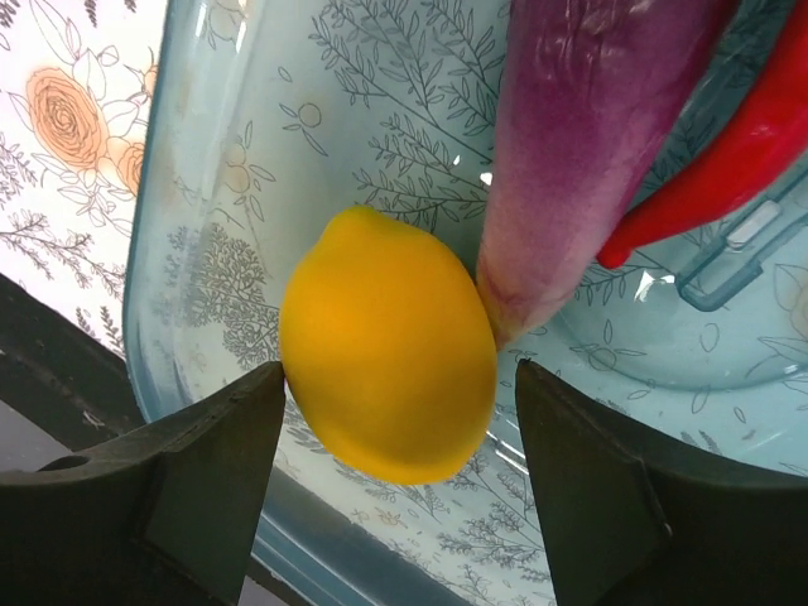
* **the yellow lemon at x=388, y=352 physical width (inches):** 2.6
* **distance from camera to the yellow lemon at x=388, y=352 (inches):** 5.0
